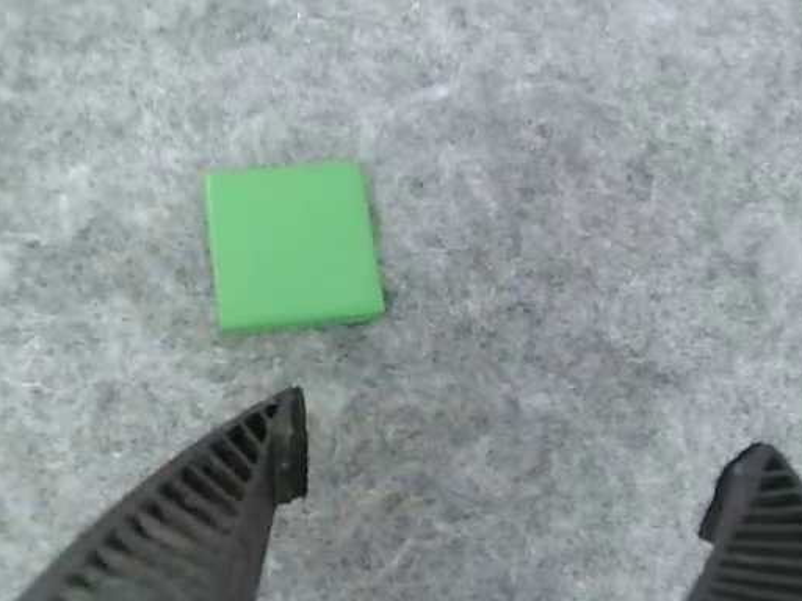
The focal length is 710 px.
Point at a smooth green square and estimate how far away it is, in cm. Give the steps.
Pixel: (293, 246)
Endpoints: (211, 252), (375, 238)
Apparent span = √((375 − 211)² + (252 − 238)²) = 165 px
Real span ≈ 3.6 cm
Depth = focal length × real span ÷ apparent span = 710 × 3.6 ÷ 165 = 15.5 cm
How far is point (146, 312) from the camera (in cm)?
15.5
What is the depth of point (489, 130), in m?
0.181
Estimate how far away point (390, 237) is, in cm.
17.0
